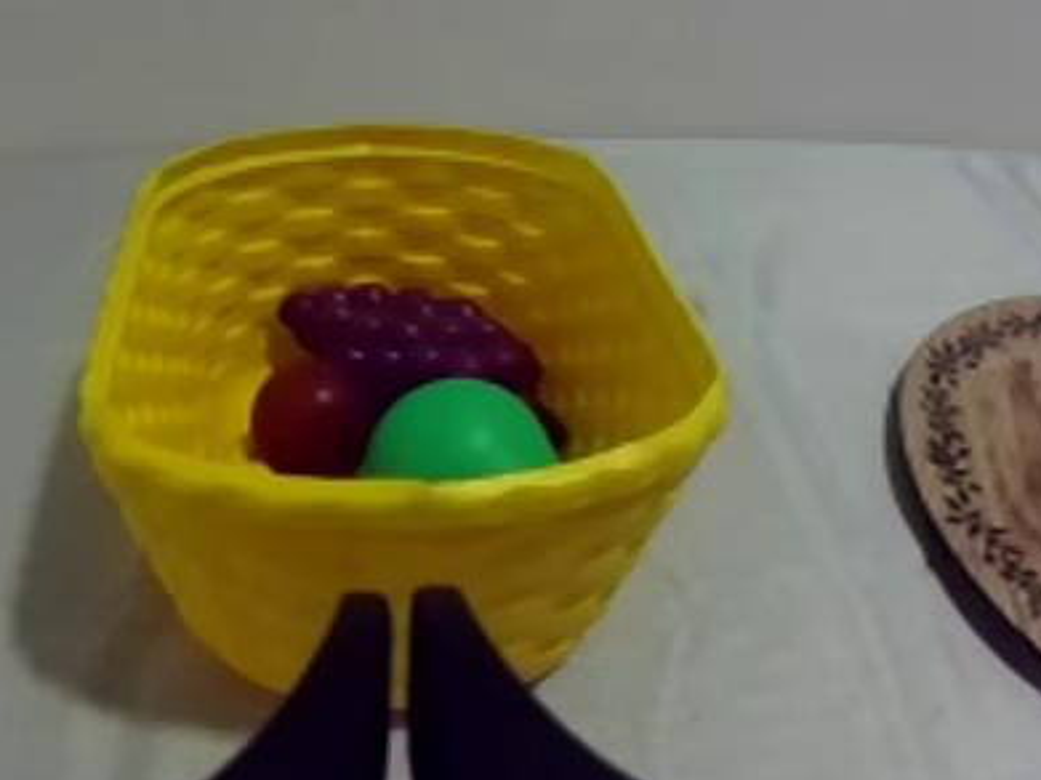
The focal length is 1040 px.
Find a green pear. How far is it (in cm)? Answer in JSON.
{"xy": [456, 435], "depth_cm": 34.4}
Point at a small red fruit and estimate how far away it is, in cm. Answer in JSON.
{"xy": [307, 421], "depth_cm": 38.6}
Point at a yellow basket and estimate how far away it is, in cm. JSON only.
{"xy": [206, 296], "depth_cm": 43.3}
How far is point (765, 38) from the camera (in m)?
0.65
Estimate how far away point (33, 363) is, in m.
0.49
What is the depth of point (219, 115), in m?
0.69
